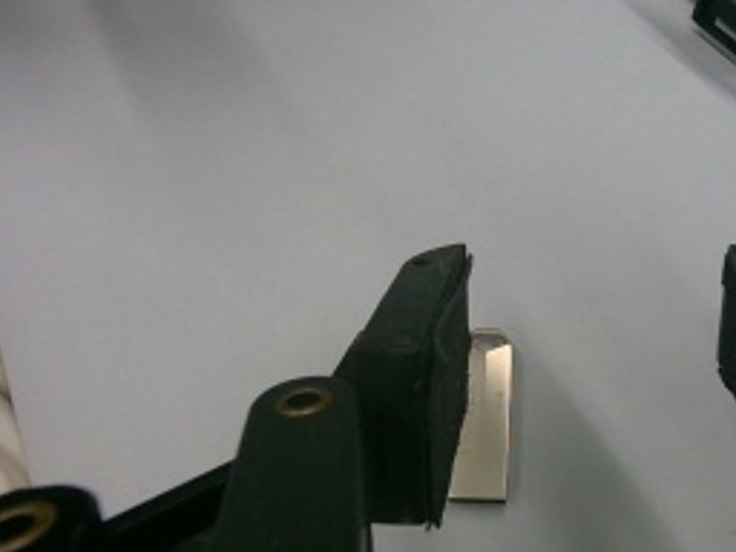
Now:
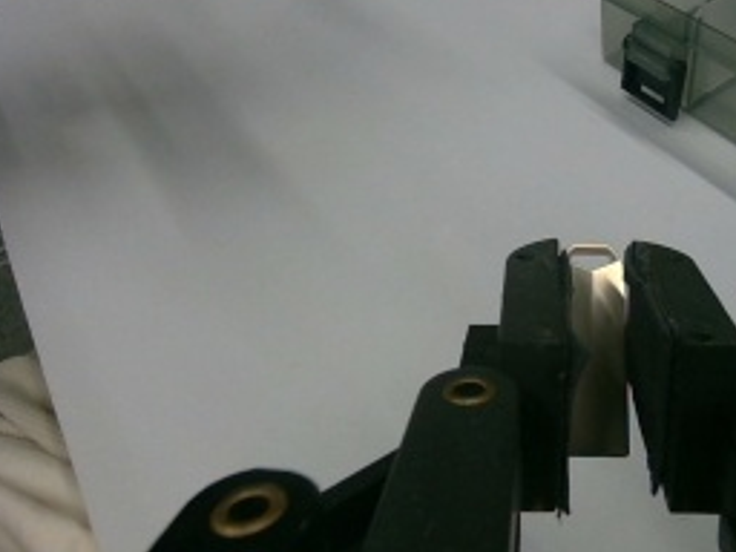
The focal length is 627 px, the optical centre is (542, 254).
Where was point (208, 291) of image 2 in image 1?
[184, 206]
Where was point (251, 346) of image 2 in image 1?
[233, 278]
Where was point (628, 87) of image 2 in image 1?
[699, 20]
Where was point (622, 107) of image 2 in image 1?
[690, 42]
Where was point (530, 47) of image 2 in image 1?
out of view
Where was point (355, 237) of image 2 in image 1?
[364, 159]
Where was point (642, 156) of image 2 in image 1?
[708, 102]
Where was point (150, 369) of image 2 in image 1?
[108, 293]
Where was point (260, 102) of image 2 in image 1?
out of view
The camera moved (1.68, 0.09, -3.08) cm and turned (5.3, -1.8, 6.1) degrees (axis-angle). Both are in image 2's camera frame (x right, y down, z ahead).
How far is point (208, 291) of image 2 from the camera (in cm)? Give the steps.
In image 1: (184, 206)
Lens distortion: small
Corrected for the turn = (184, 206) rotated by (-5.3, 1.8, -6.1) degrees = (210, 301)
Disparity in y = 301 - 291 = 10 px
Pixels from centre = 301 - 254 = 47 px
Depth = (focal length * move down - pixels from centre * move ahead) / disparity = (627 * 0.09 - 47 * (-3.08)) / 10 = (56.43 - (-144.76)) / 10 = 201.19 / 10 = 20.1 cm
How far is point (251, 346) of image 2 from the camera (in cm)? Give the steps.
In image 1: (233, 278)
Lens distortion: small
Corrected for the turn = (233, 278) rotated by (-5.3, 1.8, -6.1) degrees = (261, 367)
Disparity in y = 367 - 346 = 21 px
Pixels from centre = 367 - 254 = 113 px
Depth = (focal length * move down - pixels from centre * move ahead) / disparity = (627 * 0.09 - 113 * (-3.08)) / 21 = (56.43 - (-348.04)) / 21 = 404.47 / 21 = 19.3 cm
